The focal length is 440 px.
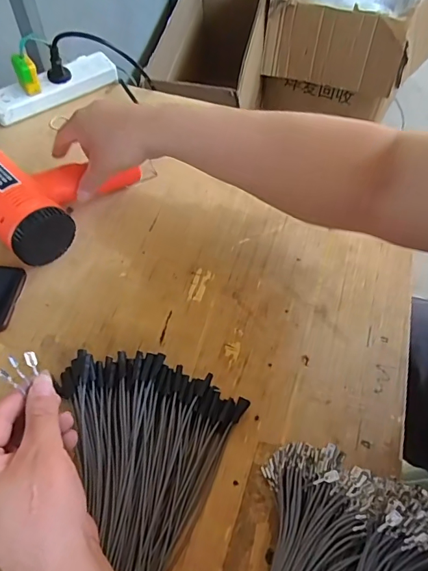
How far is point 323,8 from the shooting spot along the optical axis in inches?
49.10

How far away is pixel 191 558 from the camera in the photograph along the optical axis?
0.36 meters

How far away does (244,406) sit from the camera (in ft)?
1.40

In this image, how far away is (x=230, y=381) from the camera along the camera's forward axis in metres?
0.45

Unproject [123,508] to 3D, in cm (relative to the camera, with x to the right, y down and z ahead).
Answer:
(-7.4, 18.2, 36.5)

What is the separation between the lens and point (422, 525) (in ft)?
1.03

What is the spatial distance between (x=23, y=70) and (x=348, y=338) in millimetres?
546

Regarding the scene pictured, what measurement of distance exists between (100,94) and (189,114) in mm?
319

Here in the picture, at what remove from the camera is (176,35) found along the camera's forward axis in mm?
1397

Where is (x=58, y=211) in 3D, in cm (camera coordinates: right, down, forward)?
(-16.8, -8.1, 47.3)

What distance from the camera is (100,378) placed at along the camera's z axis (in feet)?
1.37

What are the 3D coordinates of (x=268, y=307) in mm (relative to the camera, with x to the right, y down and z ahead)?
(61, 25, 493)

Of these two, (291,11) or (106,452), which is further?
(291,11)

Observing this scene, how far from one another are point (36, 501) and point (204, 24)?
151.2 cm

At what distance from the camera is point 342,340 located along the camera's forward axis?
476 millimetres

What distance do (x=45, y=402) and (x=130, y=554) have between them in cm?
13.9

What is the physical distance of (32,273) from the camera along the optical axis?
50.2 cm

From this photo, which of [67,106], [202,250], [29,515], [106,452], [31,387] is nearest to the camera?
[29,515]

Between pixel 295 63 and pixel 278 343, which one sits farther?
pixel 295 63

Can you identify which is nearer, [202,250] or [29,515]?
[29,515]

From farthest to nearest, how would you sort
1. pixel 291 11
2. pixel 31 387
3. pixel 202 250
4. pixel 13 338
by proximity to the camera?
1. pixel 291 11
2. pixel 202 250
3. pixel 13 338
4. pixel 31 387

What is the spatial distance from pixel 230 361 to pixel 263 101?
4.123 feet

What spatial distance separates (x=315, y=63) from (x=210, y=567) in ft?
4.43
